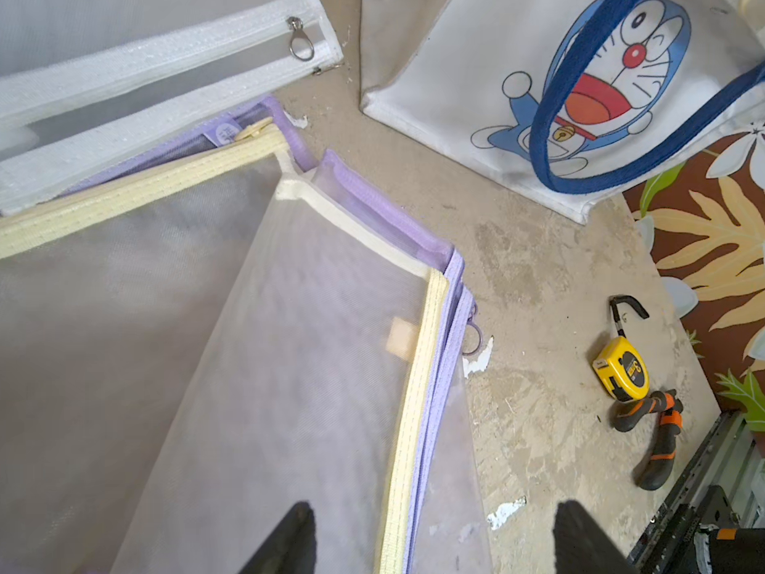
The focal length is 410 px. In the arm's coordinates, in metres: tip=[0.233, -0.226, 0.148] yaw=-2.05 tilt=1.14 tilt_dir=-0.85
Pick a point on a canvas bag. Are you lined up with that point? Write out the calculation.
Canvas bag: pixel (495, 12)
Spot straight below the gripper: (252, 543)
Gap right in the image: about 0.058 m
Gap up in the image: about 0.290 m
Image right, in the arm's axes = (cos(yaw), sin(yaw)) = (cos(-2.05), sin(-2.05)) = (-0.461, -0.887)
Image up, in the arm's axes = (-sin(yaw), cos(yaw)) = (0.887, -0.461)
Move = gap right * image right + gap up * image up = 0.058 * (-0.461, -0.887) + 0.290 * (0.887, -0.461) = (0.230, -0.185) m
New position = tip + move = (0.233, -0.226) + (0.230, -0.185) = (0.463, -0.411) m
Length of the move = sqrt(0.230^2 + (-0.185)^2) = 0.295 m
Lined up (within 0.02 m)? 0.295 >= 0.02, so no
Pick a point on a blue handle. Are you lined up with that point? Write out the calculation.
Blue handle: pixel (619, 5)
Spot straight below the gripper: (252, 543)
Gap right in the image: about 0.098 m
Gap up in the image: about 0.255 m
Image right, in the arm's axes = (cos(yaw), sin(yaw)) = (cos(-2.05), sin(-2.05)) = (-0.461, -0.887)
Image up, in the arm's axes = (-sin(yaw), cos(yaw)) = (0.887, -0.461)
Move = gap right * image right + gap up * image up = 0.098 * (-0.461, -0.887) + 0.255 * (0.887, -0.461) = (0.181, -0.204) m
New position = tip + move = (0.233, -0.226) + (0.181, -0.204) = (0.414, -0.430) m
Length of the move = sqrt(0.181^2 + (-0.204)^2) = 0.273 m
Lined up (within 0.02 m)? 0.273 >= 0.02, so no
